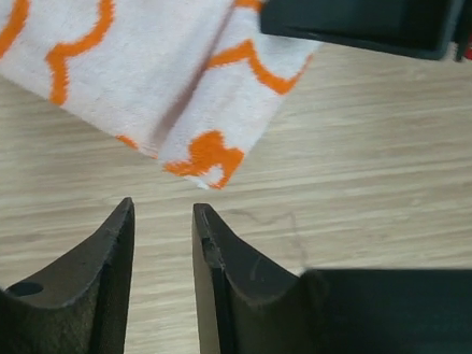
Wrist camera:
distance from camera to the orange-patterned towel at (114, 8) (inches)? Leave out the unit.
7.5

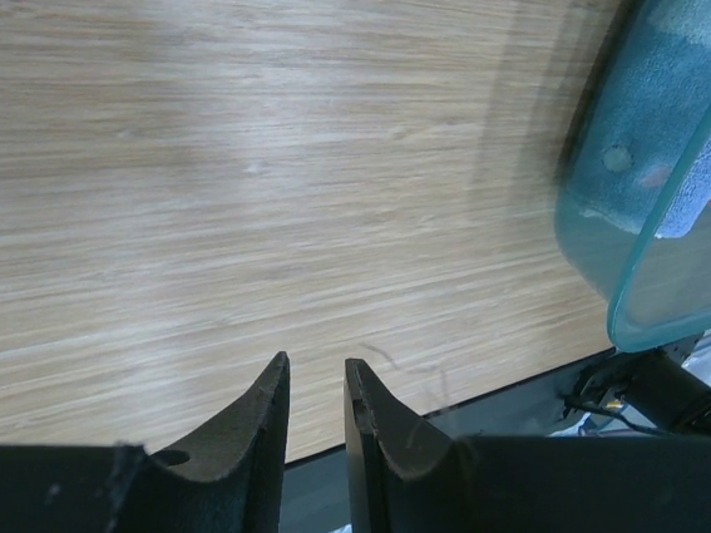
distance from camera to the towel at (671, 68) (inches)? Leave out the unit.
8.4

